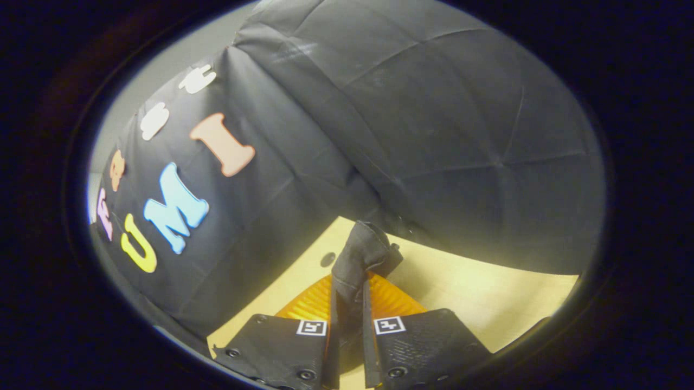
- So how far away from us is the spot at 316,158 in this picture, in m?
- I'd say 0.638 meters.
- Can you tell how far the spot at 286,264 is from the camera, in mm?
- The depth is 668 millimeters.
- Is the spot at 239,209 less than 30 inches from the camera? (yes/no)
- yes
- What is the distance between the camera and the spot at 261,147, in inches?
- The spot at 261,147 sits about 22.0 inches away.
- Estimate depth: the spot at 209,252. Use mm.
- The camera is 531 millimeters from the spot at 209,252.
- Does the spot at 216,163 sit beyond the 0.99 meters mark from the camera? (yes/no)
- no
